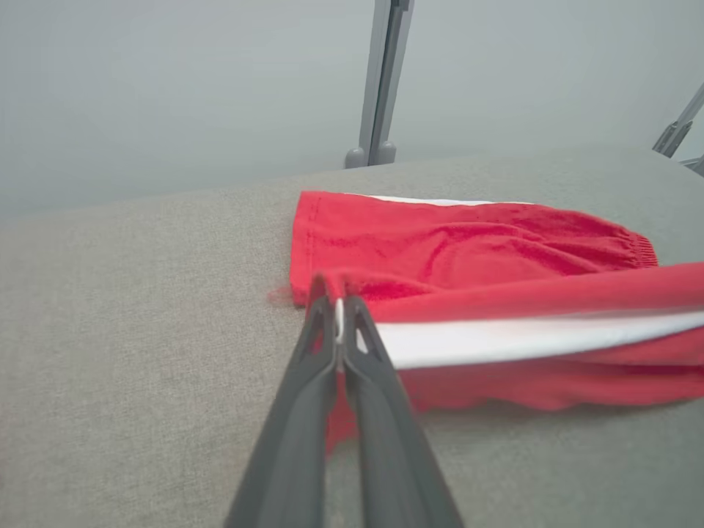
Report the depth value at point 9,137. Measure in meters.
0.483

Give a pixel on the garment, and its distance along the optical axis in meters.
463,243, 0.313 m

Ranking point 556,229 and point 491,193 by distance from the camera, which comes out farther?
point 491,193

